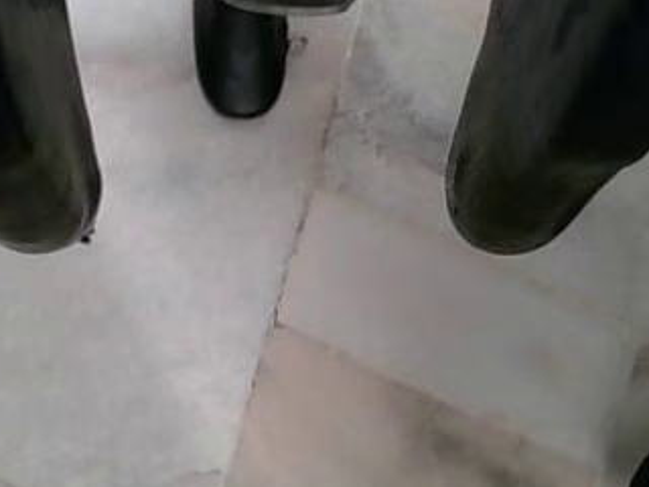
distance camera to pixel (x=449, y=485) (centimetres): 67
real distance pixel (x=303, y=90) to pixel (x=617, y=419) (centimetres): 38
the marble floor at (x=222, y=457) distance to camera (centimetres): 64
